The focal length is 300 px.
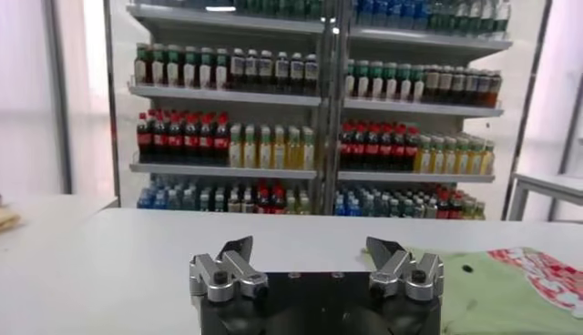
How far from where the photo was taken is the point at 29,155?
5.972ft

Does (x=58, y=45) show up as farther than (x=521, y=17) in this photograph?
Yes

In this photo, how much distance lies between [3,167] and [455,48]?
8.826 feet

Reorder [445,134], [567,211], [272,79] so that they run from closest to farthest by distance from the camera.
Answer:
[272,79]
[445,134]
[567,211]

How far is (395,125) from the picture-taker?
5.368 feet

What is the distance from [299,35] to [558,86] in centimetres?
197.9

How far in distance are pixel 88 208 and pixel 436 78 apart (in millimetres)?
1539

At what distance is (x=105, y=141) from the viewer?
6.359ft

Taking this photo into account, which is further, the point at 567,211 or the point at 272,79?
the point at 567,211

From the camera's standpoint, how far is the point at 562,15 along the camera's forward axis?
2011 mm

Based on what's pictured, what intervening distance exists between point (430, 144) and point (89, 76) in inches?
80.94

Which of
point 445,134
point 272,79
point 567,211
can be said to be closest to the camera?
point 272,79

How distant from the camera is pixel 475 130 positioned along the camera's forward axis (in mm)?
1768

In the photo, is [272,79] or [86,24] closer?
[272,79]

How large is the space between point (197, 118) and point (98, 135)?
95.3 centimetres

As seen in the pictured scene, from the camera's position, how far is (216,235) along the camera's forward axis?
1.883 feet

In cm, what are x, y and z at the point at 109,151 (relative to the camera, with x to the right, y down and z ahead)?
(-120.9, -12.4, 194.7)

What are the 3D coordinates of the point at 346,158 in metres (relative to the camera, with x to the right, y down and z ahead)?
(0.264, -0.059, 1.513)

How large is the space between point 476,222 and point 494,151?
112.5cm

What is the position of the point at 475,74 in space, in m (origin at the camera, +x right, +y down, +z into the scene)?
(0.926, -0.493, 1.519)

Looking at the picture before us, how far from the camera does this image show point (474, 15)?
1467 millimetres

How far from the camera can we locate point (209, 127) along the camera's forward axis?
139.4 cm

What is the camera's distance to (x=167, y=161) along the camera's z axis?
4.564 feet
